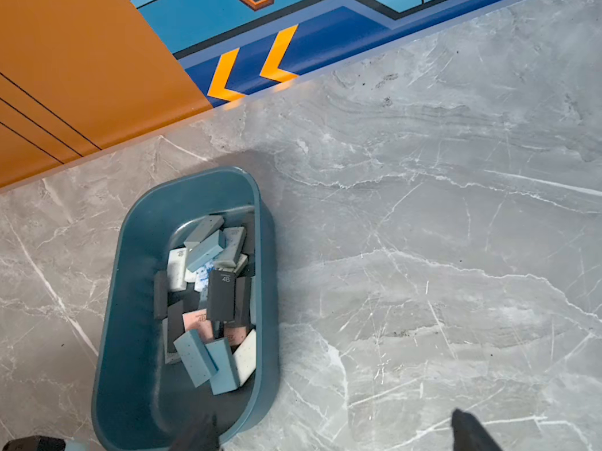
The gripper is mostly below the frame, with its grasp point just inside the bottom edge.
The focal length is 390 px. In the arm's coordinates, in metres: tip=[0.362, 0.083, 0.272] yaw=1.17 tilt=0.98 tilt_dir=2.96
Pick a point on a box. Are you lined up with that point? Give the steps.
Box: pixel (129, 296)
Where the gripper would land, going straight down: (429, 434)
Gap right in the picture ≈ -0.287 m
Gap up in the picture ≈ 0.113 m
Picture right, in the arm's axes = (cos(yaw), sin(yaw)) = (cos(1.17), sin(1.17)) = (0.390, 0.921)
Picture up, in the arm's axes = (-sin(yaw), cos(yaw)) = (-0.921, 0.390)
Move = gap right · picture right + gap up · picture up = -0.287 · (0.390, 0.921) + 0.113 · (-0.921, 0.390) = (-0.216, -0.220) m
Goal = tip + move = (0.362, 0.083) + (-0.216, -0.220) = (0.146, -0.137) m
Distance to move = √((-0.216)² + (-0.220)²) = 0.308 m
Lined up (within 0.02 m)? 0.308 ≥ 0.02, so no
